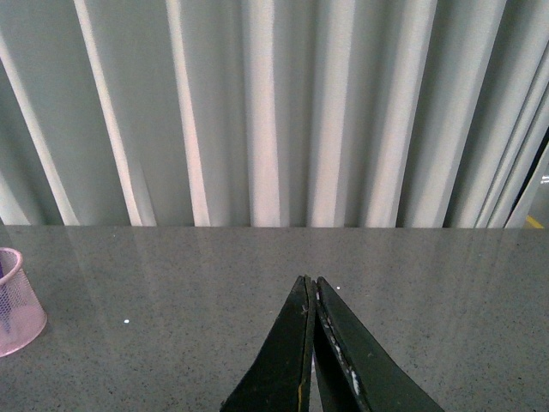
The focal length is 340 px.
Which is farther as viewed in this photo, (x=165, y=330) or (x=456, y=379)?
(x=165, y=330)

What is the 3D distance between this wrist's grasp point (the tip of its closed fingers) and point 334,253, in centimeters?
49.6

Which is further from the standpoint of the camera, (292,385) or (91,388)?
(91,388)

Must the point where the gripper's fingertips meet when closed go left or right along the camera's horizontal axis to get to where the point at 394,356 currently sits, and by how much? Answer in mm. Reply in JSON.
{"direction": "right", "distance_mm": 131}

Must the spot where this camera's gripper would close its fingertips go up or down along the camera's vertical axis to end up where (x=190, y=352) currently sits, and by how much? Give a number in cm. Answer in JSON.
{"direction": "down", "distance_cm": 14.6}

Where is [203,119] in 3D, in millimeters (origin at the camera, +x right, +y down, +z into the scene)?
(-117, -148, 559)

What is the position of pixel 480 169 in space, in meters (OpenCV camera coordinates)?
(0.355, -0.070, 0.585)

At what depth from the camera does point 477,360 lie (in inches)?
15.35

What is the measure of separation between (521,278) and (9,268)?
71.0 cm

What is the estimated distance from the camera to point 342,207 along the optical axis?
25.28 inches

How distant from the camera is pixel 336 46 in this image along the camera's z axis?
491mm

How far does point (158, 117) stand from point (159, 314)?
334 millimetres

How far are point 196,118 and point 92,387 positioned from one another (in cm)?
39.2

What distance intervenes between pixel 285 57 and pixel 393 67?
0.165 meters

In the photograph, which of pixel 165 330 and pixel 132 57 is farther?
pixel 132 57

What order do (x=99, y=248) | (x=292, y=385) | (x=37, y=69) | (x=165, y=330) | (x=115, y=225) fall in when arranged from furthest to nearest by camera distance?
(x=115, y=225) > (x=99, y=248) > (x=37, y=69) > (x=165, y=330) > (x=292, y=385)

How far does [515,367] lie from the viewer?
15.01 inches

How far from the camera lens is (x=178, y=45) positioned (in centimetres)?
48.3

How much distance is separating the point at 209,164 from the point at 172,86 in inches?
5.58

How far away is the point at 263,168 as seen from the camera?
599mm

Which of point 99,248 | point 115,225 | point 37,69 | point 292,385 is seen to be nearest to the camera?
point 292,385

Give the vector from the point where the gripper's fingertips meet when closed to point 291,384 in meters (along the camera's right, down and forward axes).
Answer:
(-0.005, 0.009, -0.040)

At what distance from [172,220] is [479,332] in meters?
0.556

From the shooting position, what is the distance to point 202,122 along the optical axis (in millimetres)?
561

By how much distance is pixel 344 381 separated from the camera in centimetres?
6.2

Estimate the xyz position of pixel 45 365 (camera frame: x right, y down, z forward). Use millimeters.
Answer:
(-264, 179, 390)

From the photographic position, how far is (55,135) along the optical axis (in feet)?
1.869
